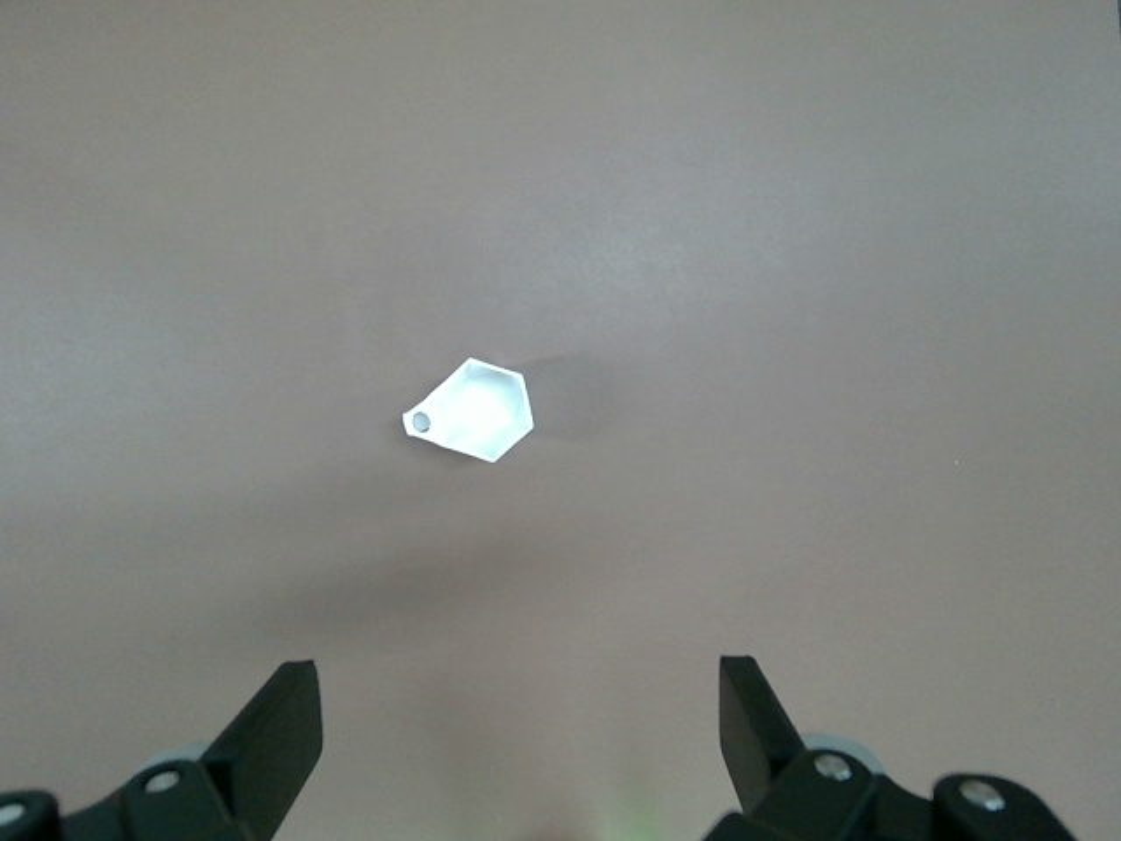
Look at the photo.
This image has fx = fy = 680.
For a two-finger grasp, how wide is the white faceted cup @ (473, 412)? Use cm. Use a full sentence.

The real-world width of the white faceted cup @ (473, 412) is close to 10.0 cm.

